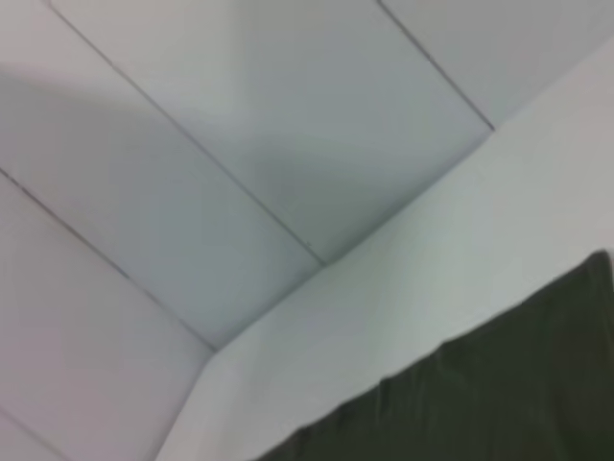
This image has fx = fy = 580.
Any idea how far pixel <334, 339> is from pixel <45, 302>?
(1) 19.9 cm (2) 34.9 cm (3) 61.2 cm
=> 3
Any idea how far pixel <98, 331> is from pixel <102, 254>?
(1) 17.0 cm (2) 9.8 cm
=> 1
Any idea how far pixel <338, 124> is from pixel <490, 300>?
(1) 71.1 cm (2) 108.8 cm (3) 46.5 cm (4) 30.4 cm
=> 3
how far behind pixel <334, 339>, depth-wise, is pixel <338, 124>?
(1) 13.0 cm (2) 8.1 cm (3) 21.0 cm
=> 1
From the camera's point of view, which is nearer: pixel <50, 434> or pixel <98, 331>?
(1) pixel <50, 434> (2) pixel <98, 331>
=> 1
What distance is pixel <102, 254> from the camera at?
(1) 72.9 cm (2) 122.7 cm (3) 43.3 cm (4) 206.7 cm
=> 2
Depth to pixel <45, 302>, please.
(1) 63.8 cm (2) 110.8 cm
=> 2
